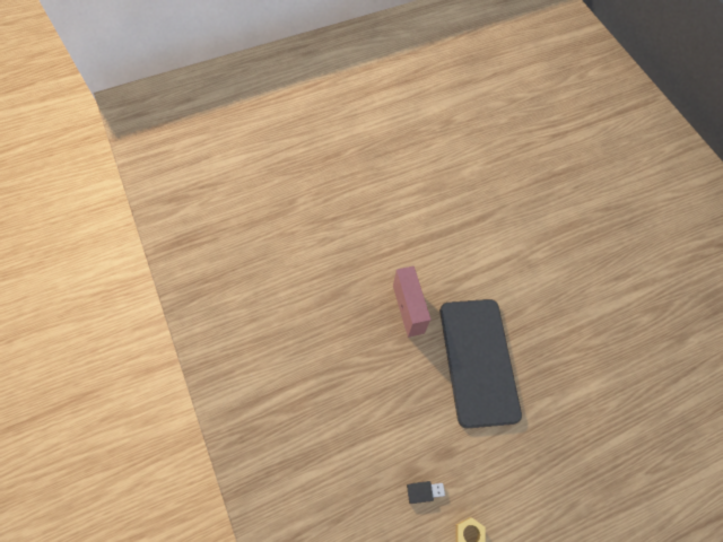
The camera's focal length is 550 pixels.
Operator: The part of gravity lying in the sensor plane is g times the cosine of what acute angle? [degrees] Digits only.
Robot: 64
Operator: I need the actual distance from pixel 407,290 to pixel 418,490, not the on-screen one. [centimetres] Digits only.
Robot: 20
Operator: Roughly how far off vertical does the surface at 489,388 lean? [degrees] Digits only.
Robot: 90
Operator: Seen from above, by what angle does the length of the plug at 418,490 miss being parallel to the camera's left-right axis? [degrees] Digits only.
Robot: 7
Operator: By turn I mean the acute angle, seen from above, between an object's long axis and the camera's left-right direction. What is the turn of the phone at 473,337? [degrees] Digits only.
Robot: 85
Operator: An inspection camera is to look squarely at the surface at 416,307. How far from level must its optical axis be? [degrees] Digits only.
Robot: 90
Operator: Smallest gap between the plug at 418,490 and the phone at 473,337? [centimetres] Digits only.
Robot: 6
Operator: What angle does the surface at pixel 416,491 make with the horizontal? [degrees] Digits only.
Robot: 1
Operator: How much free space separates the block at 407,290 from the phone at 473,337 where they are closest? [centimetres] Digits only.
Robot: 2
